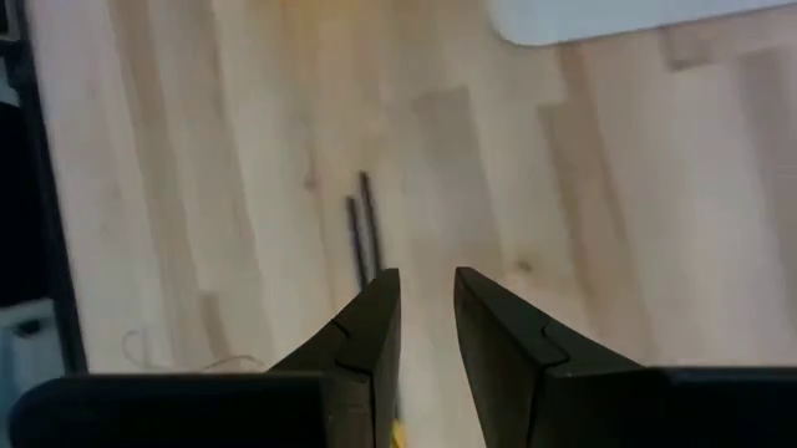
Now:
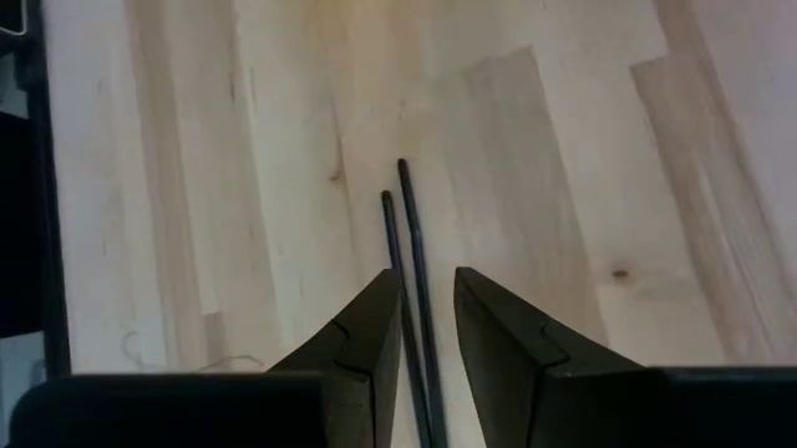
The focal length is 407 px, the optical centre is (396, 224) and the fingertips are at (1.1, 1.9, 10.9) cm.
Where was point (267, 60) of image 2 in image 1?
[247, 74]
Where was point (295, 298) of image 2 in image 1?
[278, 284]
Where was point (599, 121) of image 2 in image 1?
[514, 149]
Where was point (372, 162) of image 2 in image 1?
[338, 171]
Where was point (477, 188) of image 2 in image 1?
[422, 198]
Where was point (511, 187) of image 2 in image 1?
[448, 197]
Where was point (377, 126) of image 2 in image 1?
[343, 142]
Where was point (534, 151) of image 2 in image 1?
[466, 169]
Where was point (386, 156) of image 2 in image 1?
[350, 167]
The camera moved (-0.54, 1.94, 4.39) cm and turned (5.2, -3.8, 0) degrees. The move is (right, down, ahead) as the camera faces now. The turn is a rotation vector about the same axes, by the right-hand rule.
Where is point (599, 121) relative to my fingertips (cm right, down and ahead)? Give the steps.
In image 1: (514, 149)
Lens distortion: small
With the camera's turn undone = (514, 149) rotated by (-5.2, 3.8, 0) degrees = (542, 185)
Shift in y = 185 - 121 = 64 px
Pixels from centre = 185 - 224 = -39 px
Depth = (focal length * move down - pixels from centre * move ahead) / shift = (407 * 1.94 - (-39) * 4.39) / 64 = (789.58 - (-171.21)) / 64 = 960.79 / 64 = 15.0 cm
Right of the camera ~ 7.6 cm
Down from the camera ~ -3.9 cm
Offset = (right, down, depth) - fingertips = (7.6, -3.9, 15.0) - (1.1, 1.9, 10.9) = (6.5, -5.8, 4.1) cm
Between the fingers? no
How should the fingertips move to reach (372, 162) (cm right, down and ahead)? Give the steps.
In image 1: (338, 171)
Lens distortion: small
With the camera's turn undone = (338, 171) rotated by (-5.2, 3.8, 0) degrees = (366, 208)
Shift in y = 208 - 162 = 46 px
Pixels from centre = 208 - 224 = -16 px
Depth = (focal length * move down - pixels from centre * move ahead) / shift = (407 * 1.94 - (-16) * 4.39) / 46 = (789.58 - (-70.24)) / 46 = 859.82 / 46 = 18.7 cm
Right of the camera = (x - centre x) * depth / focal length = (372 - 396) * 18.7 / 407 = -1.1 cm
Down from the camera = (y - centre y) * depth / focal length = (162 - 224) * 18.7 / 407 = -2.8 cm
Offset = (right, down, depth) - fingertips = (-1.1, -2.8, 18.7) - (1.1, 1.9, 10.9) = (-2.2, -4.7, 7.8) cm
Between the fingers? no
